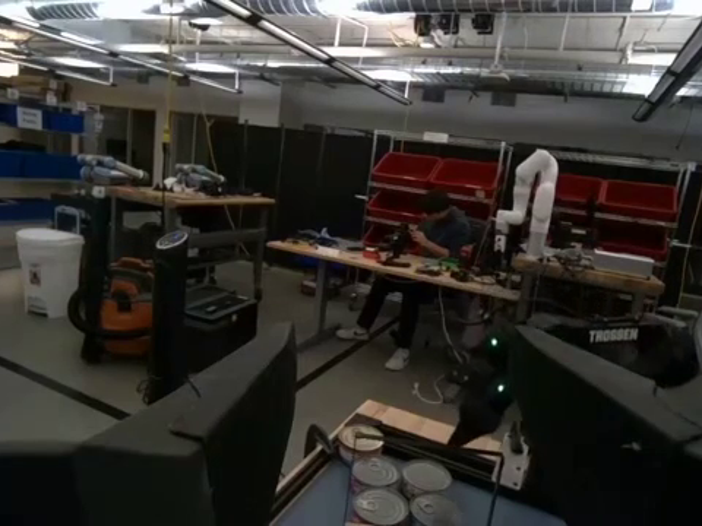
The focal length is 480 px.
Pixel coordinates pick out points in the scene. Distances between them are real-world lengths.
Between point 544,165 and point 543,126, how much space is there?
2672 millimetres

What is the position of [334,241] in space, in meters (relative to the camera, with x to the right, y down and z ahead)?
(-0.126, -0.163, 3.656)

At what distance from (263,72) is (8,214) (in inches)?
116.38

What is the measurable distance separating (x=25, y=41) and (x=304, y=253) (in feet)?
13.56

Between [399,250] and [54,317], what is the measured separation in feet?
8.51

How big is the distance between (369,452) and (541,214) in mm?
2095

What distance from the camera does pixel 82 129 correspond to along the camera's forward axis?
5079mm

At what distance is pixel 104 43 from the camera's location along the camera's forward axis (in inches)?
193.33

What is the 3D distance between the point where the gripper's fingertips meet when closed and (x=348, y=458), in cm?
81.3

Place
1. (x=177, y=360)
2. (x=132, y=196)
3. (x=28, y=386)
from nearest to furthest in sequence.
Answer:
(x=177, y=360), (x=28, y=386), (x=132, y=196)

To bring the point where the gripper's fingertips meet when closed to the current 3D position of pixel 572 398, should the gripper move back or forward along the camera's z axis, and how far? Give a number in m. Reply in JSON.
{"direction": "back", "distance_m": 0.030}

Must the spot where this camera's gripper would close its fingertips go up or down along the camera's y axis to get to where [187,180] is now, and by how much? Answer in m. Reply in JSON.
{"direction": "up", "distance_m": 0.736}

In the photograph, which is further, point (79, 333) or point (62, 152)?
point (62, 152)

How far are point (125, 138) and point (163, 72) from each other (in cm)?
84.3

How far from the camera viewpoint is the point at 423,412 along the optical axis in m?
2.77

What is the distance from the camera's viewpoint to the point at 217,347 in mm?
2548

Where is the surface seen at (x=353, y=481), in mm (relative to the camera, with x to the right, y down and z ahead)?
(4, 369, 793)

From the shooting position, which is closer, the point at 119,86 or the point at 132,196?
the point at 132,196

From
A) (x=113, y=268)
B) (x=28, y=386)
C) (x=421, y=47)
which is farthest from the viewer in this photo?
(x=421, y=47)

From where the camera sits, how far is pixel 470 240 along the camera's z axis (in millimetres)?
3311

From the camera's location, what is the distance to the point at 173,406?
0.07 m

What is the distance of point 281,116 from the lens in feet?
17.78

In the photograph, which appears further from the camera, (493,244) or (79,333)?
(79,333)

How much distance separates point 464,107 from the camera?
502.9 centimetres

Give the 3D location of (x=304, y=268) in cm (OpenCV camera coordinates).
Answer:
(-52.9, 6.0, 552.0)

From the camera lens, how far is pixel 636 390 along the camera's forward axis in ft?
0.23

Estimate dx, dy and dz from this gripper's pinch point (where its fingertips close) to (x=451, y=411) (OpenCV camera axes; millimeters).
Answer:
(596, 881, 2736)
